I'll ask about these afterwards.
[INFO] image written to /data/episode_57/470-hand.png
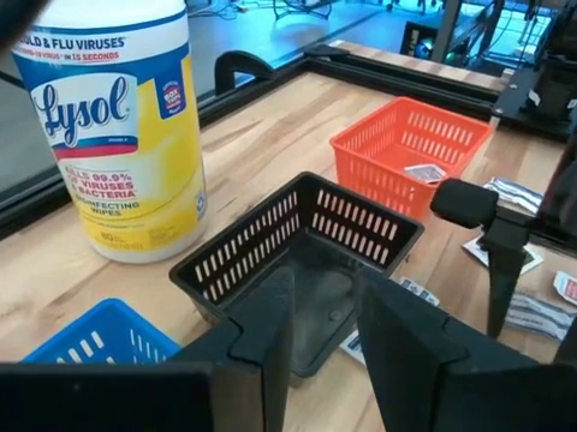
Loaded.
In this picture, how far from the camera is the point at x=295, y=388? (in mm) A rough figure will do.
Estimated at 257 mm.
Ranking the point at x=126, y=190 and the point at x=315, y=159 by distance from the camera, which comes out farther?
The point at x=315, y=159 is the more distant one.
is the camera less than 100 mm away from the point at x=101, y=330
no
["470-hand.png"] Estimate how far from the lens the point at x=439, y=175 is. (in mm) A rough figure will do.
452 mm or so.
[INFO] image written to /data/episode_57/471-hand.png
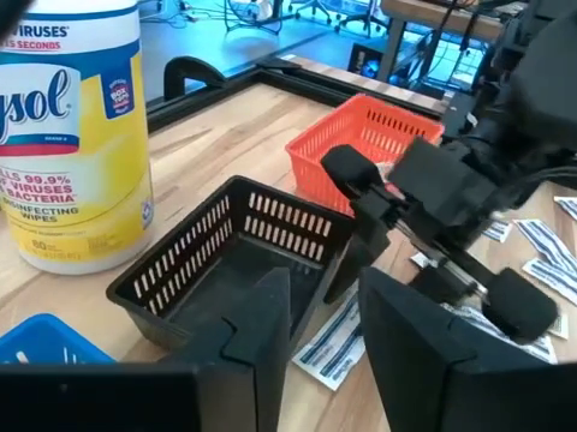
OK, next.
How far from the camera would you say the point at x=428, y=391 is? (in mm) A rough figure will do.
It's roughly 65 mm from the lens.
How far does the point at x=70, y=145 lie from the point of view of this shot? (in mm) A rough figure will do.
Depth: 238 mm.
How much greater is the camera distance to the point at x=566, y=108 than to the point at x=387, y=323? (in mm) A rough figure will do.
103 mm, approximately.
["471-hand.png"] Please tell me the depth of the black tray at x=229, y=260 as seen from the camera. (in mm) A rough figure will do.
Around 337 mm.
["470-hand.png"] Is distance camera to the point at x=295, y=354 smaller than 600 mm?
yes
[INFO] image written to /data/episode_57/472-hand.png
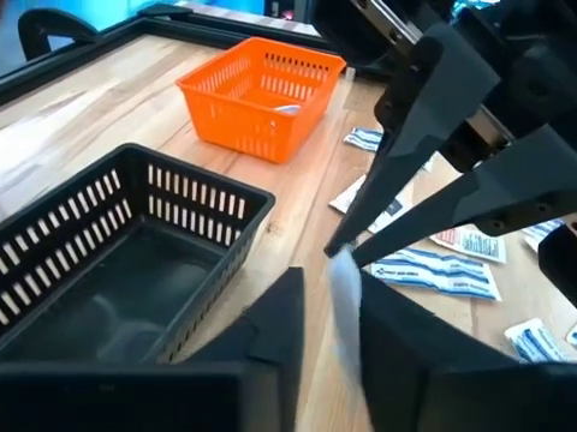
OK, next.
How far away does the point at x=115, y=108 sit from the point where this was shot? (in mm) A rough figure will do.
About 415 mm.
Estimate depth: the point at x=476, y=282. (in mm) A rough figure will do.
It's 273 mm away.
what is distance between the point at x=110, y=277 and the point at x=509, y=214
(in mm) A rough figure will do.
About 227 mm, straight-line.
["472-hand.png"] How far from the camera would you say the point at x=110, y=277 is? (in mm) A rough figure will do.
The camera is 250 mm from the point at x=110, y=277.
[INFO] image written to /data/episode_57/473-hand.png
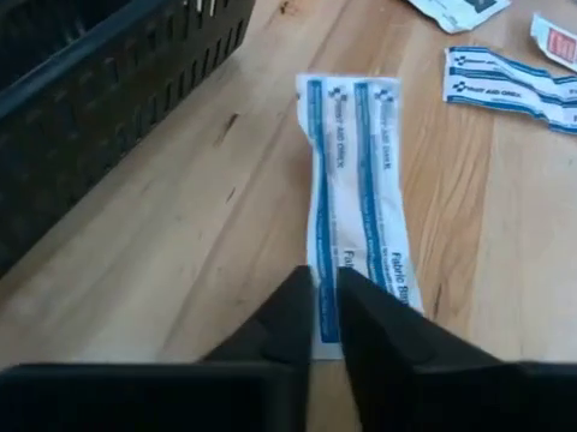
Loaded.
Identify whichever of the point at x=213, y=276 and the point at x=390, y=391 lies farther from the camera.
The point at x=213, y=276, I'd say.
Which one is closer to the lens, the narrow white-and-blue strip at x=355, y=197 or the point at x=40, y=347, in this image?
Closer: the point at x=40, y=347
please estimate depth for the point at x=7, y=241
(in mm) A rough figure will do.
About 88 mm.
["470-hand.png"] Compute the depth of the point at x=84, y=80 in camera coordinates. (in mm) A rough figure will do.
About 228 mm.
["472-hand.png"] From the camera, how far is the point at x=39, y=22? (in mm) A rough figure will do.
Somewhere near 490 mm.
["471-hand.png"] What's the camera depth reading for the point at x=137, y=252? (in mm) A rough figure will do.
Around 327 mm.
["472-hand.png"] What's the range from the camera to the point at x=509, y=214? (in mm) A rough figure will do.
About 141 mm.
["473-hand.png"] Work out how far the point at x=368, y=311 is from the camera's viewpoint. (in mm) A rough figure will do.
Estimated at 77 mm.
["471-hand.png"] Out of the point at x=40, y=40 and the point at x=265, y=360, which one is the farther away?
The point at x=40, y=40, it's more distant.
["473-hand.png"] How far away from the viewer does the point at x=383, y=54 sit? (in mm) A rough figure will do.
Its depth is about 151 mm.
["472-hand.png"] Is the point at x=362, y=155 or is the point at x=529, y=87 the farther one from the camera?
The point at x=362, y=155, I'd say.
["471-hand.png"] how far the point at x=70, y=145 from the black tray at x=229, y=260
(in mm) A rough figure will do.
~152 mm
